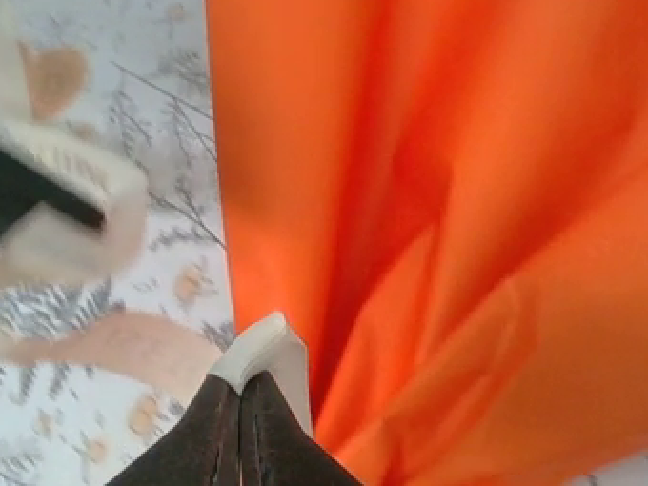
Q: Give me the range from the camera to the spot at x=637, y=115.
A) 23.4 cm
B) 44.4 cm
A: A
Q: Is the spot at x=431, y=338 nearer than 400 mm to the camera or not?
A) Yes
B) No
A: A
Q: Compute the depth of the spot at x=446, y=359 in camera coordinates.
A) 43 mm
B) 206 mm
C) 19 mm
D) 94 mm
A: B
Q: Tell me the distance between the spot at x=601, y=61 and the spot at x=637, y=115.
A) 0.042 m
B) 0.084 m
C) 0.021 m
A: C
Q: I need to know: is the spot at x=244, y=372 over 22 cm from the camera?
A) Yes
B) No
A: B
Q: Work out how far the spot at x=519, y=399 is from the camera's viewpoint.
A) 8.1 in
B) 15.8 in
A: A
